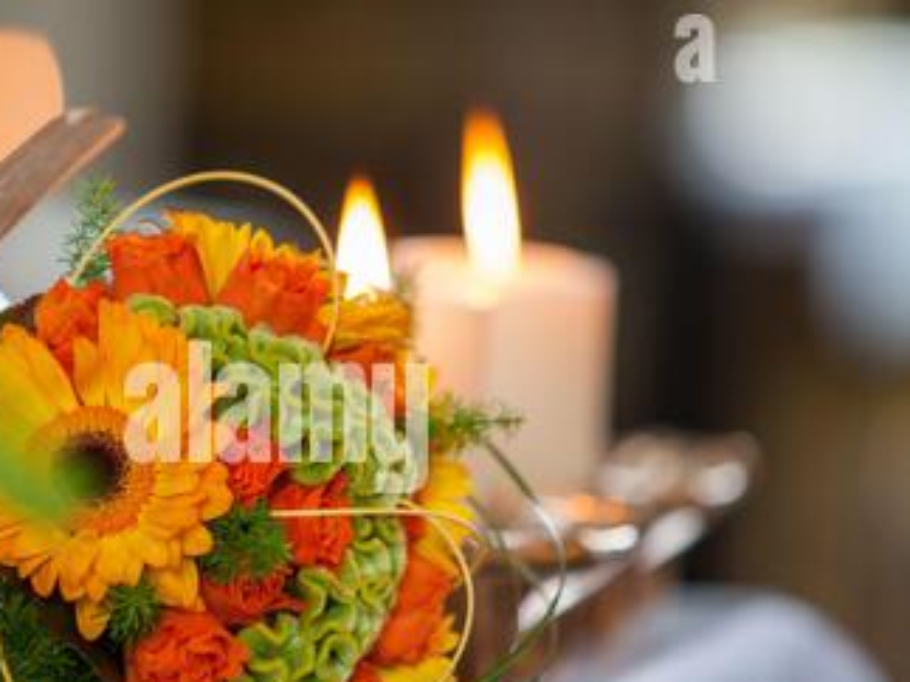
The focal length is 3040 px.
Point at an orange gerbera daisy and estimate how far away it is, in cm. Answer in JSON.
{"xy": [94, 443], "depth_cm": 79.8}
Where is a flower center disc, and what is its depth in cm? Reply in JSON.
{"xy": [100, 469], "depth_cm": 79.8}
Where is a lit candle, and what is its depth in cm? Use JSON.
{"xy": [516, 322], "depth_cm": 121.5}
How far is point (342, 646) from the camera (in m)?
0.840
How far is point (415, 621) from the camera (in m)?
0.869
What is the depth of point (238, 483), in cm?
81.1
